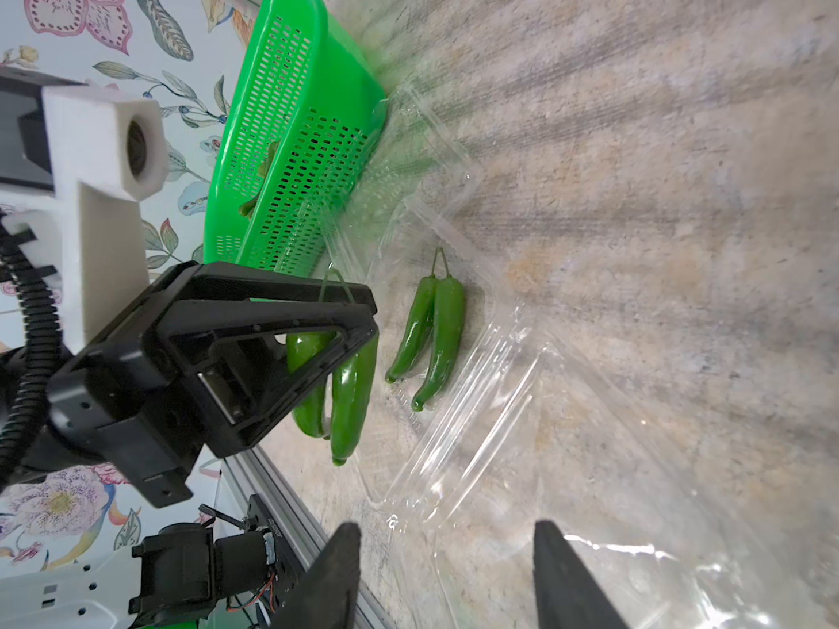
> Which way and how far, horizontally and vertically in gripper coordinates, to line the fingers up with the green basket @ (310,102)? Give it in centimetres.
Move 12.1 centimetres to the left and 10.4 centimetres up.
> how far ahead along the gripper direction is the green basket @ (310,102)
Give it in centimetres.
Close to 32.4 centimetres.
